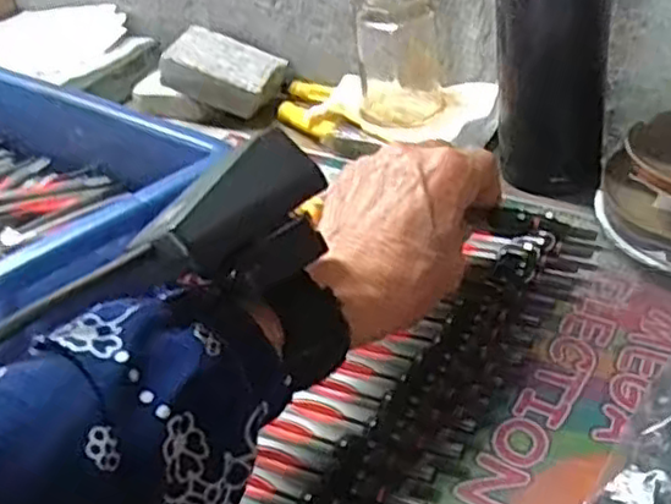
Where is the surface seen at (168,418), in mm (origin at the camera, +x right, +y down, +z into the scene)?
(-47, 48, 227)

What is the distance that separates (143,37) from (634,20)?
16.87 inches

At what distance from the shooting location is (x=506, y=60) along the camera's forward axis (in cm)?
44.8

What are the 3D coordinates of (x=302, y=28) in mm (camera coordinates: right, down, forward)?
(-25, -173, 607)

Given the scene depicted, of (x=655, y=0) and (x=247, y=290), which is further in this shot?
(x=655, y=0)

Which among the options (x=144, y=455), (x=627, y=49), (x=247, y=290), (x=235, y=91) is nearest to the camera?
(x=144, y=455)

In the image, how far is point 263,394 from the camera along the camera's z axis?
25.6cm

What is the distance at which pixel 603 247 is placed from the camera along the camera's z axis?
1.374 feet

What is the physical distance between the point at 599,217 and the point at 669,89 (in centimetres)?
11.1

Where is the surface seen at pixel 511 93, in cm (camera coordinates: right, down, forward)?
(10.5, -9.4, 45.4)

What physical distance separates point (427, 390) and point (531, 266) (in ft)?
0.348

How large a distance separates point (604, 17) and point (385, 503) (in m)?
0.295

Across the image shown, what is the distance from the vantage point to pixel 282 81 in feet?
2.052

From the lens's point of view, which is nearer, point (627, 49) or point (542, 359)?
point (542, 359)

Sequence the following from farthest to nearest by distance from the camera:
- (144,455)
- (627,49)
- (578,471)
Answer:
(627,49)
(578,471)
(144,455)

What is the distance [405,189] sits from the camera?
32.2cm

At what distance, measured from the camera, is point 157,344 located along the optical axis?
0.237m

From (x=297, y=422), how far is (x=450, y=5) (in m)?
0.319

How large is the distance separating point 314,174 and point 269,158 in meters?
0.018

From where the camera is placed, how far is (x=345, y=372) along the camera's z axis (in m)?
0.356

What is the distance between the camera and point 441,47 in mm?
543

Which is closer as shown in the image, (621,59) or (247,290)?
(247,290)

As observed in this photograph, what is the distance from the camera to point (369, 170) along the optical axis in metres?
0.338
